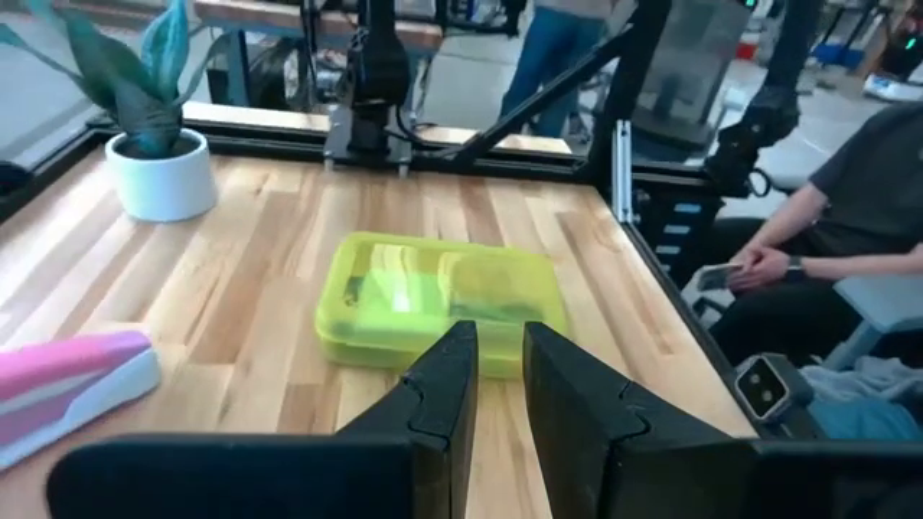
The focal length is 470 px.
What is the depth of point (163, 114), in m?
0.466
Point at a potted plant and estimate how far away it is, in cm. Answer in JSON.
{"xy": [152, 144], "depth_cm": 48.9}
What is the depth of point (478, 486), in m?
0.330
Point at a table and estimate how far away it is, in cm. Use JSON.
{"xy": [613, 303], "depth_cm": 51.8}
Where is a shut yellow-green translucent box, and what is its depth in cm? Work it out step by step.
Pixel: (439, 294)
Edges: (321, 295), (566, 317)
Span in pixels = √((566 − 321)² + (317 − 295)²) = 246 px
True span ≈ 22.0 cm
Distance = focal length × true span / span in pixels = 470 × 22.0 / 246 = 42.0 cm
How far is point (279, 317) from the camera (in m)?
0.431
